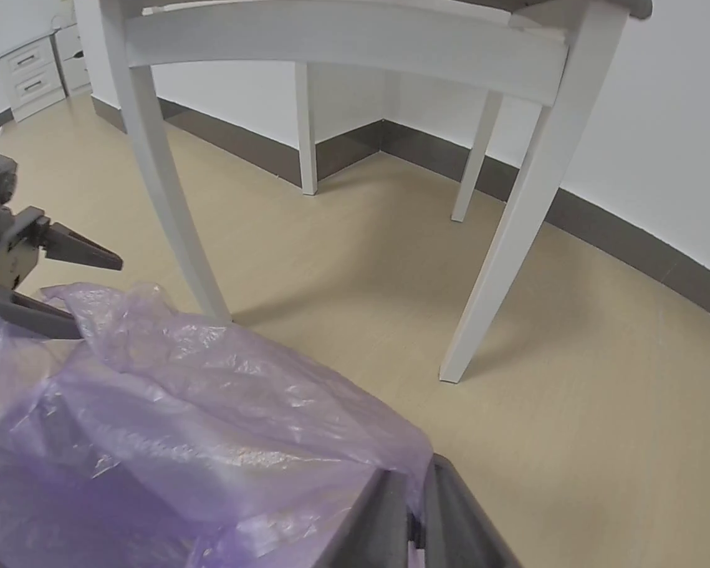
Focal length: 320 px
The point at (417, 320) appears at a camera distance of 47.7 cm.
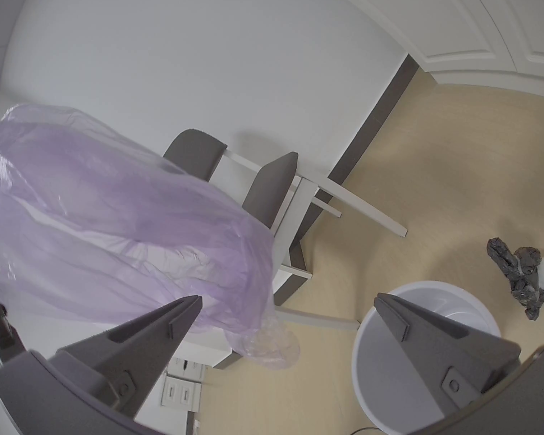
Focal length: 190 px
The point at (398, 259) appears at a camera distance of 48.6 cm.
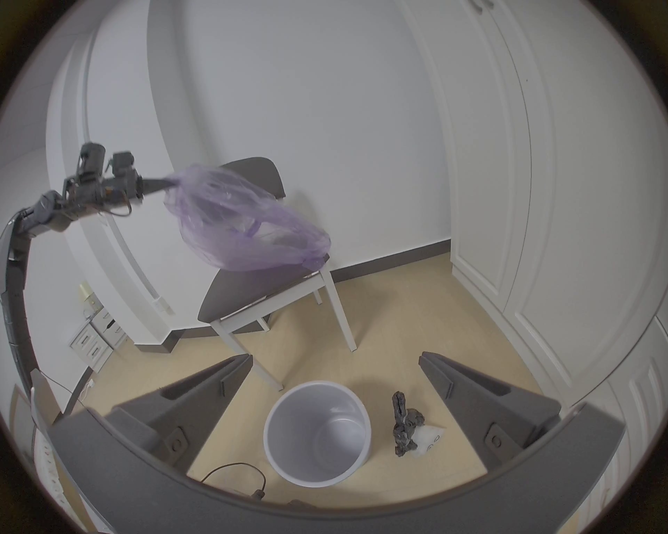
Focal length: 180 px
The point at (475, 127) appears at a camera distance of 36.8 cm.
